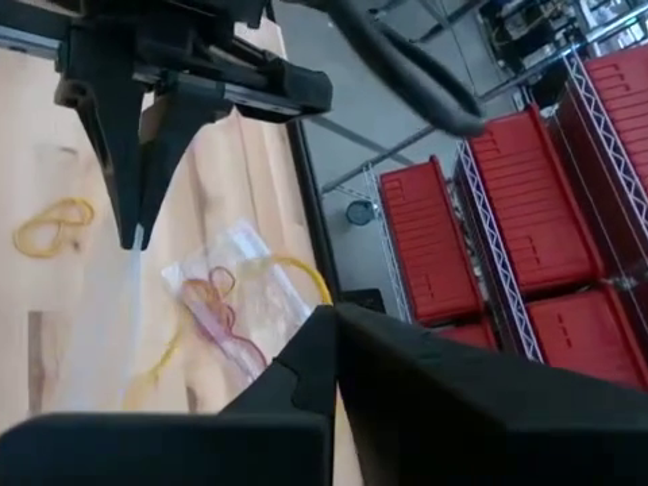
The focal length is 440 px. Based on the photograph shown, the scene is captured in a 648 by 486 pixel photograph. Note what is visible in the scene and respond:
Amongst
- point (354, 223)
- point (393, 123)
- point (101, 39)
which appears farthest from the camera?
point (393, 123)

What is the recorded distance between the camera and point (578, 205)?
126.5cm

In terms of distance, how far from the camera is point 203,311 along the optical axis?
0.436 meters

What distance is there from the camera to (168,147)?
7.72 inches

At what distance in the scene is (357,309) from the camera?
0.101m

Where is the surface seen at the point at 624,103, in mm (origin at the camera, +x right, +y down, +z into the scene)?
(763, -356, 1166)

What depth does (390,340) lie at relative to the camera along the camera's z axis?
0.074 metres

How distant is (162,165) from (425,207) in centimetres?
139.4

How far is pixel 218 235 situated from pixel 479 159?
42.37 inches

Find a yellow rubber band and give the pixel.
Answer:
(303,274)

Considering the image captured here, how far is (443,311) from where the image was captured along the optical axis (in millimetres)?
1395

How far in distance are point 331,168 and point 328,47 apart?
0.995 metres

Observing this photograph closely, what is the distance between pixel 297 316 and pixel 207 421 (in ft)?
1.682

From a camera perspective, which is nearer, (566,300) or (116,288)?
(116,288)

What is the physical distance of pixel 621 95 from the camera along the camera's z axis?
1.174 metres

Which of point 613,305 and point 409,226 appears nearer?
point 613,305

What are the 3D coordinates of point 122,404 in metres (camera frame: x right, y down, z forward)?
(-0.167, 0.133, 0.347)

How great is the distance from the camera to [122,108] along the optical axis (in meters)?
0.176
